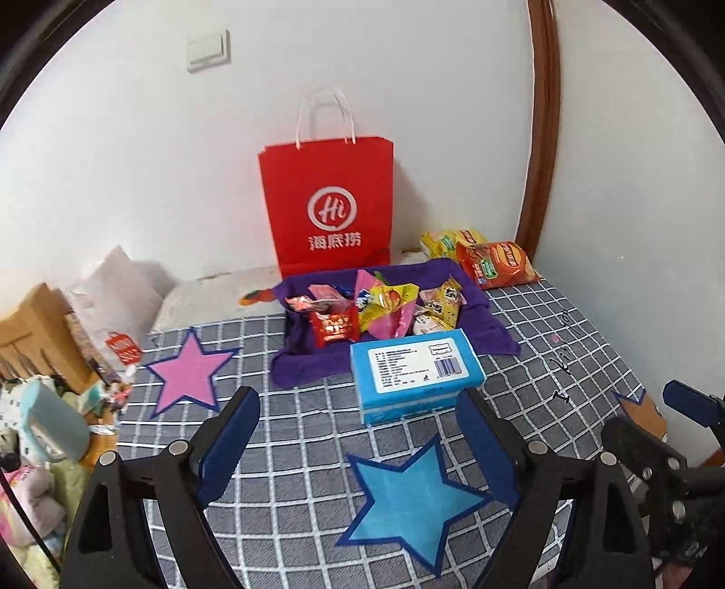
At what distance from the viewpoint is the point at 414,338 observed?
35.7cm

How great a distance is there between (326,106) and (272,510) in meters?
0.650

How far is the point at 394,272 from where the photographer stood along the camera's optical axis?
53.5cm

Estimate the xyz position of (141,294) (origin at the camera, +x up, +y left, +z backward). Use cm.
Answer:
(4.5, 48.2, -48.2)

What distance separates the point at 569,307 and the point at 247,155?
0.752 metres

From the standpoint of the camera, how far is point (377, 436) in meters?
0.311

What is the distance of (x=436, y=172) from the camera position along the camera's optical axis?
575 mm

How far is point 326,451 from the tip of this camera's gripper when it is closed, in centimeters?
21.4

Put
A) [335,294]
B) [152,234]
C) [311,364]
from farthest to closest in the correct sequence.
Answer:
[152,234]
[335,294]
[311,364]

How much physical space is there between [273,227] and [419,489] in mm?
458

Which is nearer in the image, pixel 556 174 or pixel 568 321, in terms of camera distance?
pixel 568 321

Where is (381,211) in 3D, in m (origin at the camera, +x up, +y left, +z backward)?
(0.188, -0.044, -0.484)

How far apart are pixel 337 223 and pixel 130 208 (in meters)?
0.483

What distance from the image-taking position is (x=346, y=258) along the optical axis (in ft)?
1.760

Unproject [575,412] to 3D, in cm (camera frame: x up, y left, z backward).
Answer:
(-14.4, -32.3, -30.1)

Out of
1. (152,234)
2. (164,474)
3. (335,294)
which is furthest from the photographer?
(152,234)

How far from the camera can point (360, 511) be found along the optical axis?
0.786ft

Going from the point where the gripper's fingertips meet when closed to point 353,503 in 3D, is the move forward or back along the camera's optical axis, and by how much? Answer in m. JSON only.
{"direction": "forward", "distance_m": 0.116}

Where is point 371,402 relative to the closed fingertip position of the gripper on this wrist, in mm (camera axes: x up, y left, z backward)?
(-62, -15, -166)

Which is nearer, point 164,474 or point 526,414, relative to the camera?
point 164,474

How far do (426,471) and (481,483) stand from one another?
0.222 feet

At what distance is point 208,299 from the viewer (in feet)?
1.730

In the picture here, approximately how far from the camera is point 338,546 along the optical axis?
20.9cm

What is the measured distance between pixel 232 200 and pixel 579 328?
0.770m

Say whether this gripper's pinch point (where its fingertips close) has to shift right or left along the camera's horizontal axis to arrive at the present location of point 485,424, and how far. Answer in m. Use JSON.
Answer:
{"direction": "right", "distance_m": 0.045}

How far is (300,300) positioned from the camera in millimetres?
433

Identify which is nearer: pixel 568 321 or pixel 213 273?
pixel 568 321
